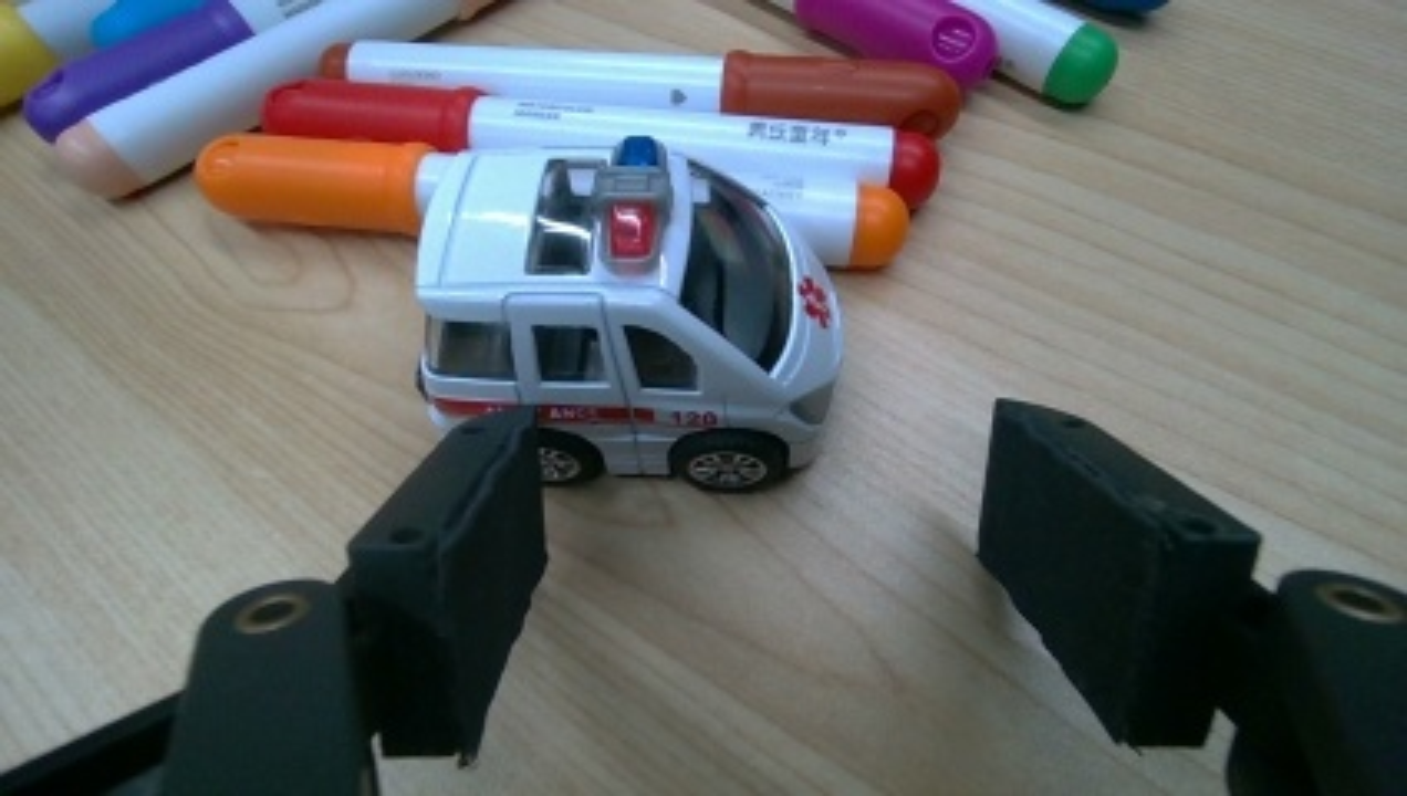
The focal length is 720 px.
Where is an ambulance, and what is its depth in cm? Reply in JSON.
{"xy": [628, 293], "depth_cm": 9.1}
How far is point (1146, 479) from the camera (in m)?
0.069
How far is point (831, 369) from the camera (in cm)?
9.9
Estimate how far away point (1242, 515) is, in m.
0.110
